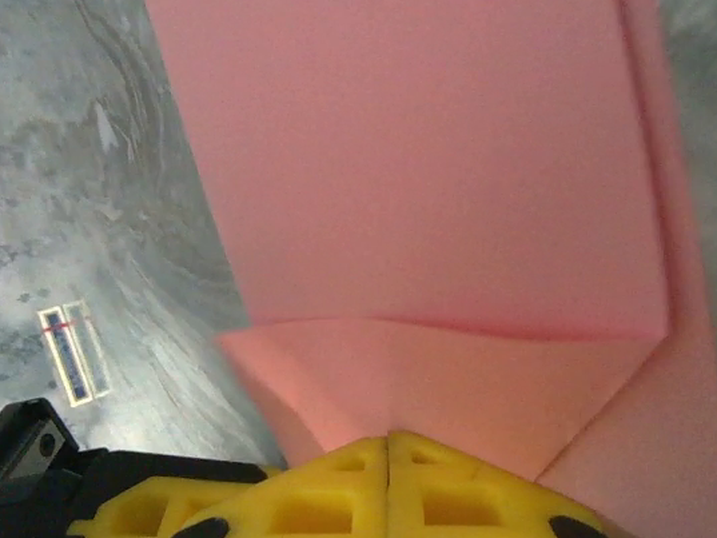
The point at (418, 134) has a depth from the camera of 7 cm.
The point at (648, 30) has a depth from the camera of 4 cm.
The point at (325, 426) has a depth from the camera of 11 cm.
